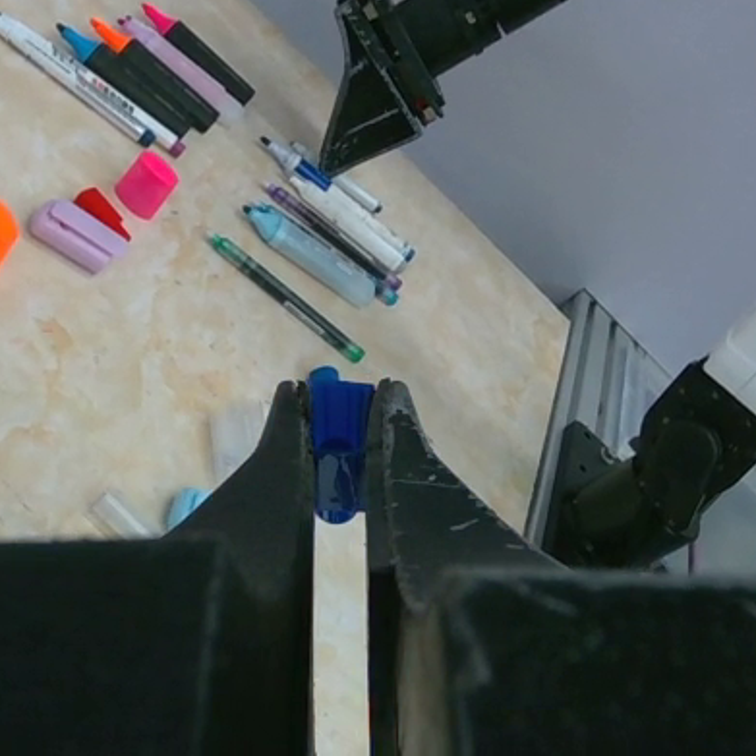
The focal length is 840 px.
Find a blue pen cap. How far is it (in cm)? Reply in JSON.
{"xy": [339, 399], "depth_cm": 13.8}
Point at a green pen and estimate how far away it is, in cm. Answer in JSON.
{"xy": [225, 244], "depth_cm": 49.2}
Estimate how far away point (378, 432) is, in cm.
11.9
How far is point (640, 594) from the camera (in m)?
0.034
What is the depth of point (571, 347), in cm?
72.7
